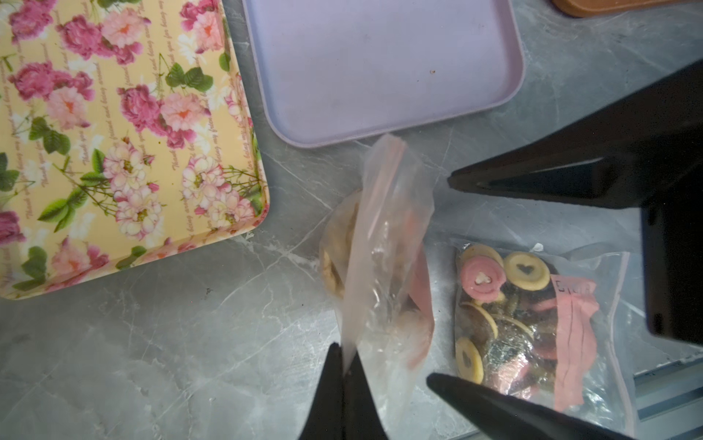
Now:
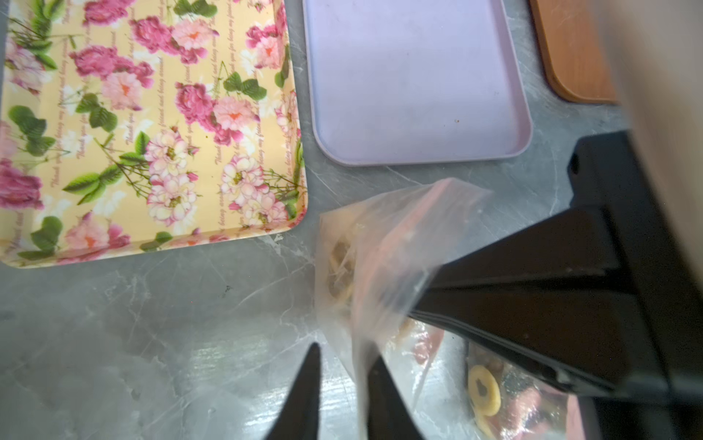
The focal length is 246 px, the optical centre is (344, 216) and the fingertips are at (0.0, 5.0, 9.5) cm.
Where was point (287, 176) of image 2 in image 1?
[249, 170]
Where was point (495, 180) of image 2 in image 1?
[483, 135]
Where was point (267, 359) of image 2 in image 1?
[255, 350]
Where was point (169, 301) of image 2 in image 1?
[157, 309]
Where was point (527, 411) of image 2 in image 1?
[509, 382]
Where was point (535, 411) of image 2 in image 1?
[519, 381]
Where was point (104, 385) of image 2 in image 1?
[117, 387]
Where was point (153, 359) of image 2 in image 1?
[153, 361]
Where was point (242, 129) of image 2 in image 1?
[194, 127]
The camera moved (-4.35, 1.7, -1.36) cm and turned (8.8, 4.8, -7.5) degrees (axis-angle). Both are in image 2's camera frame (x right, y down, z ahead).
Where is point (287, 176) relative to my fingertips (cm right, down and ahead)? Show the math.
Match in image 1: (249, 170)
Lens distortion: small
Without the rotation = (249, 170) rotated by (-8.8, -4.8, 7.5) degrees = (231, 194)
Disparity in x = 231 − 287 = -56 px
Pixels from centre = 231 − 344 = -113 px
Depth = (focal length × move right − pixels from centre × move ahead) / disparity = (246 × (-4.35) − (-113) × (-1.36)) / (-56) = (-1070.1 − 153.68) / (-56) = -1223.78 / (-56) = 21.9 cm
Right of the camera ≈ -5.0 cm
Down from the camera ≈ -3.3 cm
From the fingertips = (right, down, depth) − fingertips = (-5.0, -3.3, 21.9) − (0.0, 5.0, 9.5) = (-5.0, -8.3, 12.4) cm
Between the fingers? no
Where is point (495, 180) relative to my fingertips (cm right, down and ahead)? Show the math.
Match in image 1: (483, 135)
Lens distortion: small
Without the rotation = (483, 135) rotated by (-8.8, -4.8, 7.5) degrees = (459, 193)
Disparity in x = 459 − 495 = -36 px
Pixels from centre = 459 − 344 = 115 px
Depth = (focal length × move right − pixels from centre × move ahead) / disparity = (246 × (-4.35) − 115 × (-1.36)) / (-36) = (-1070.1 − (-156.4)) / (-36) = -913.7 / (-36) = 25.4 cm
Right of the camera ≈ 15.7 cm
Down from the camera ≈ -3.4 cm
From the fingertips = (right, down, depth) − fingertips = (15.7, -3.4, 25.4) − (0.0, 5.0, 9.5) = (15.7, -8.4, 15.9) cm
Between the fingers? no
